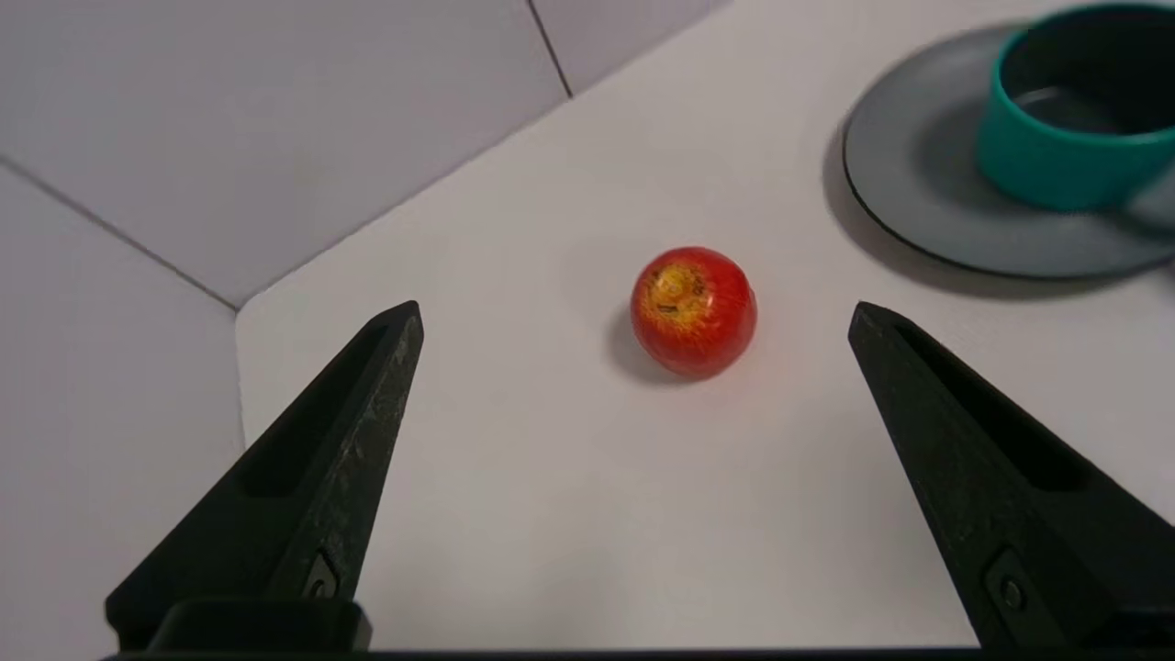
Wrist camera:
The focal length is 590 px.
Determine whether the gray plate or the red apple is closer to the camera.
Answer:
red apple
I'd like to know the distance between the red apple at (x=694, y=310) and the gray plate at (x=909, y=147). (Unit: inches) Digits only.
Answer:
8.8
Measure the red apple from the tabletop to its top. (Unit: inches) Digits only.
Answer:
2.8
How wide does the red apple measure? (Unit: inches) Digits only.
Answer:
3.1
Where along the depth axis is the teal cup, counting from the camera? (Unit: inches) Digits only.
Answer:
15.5
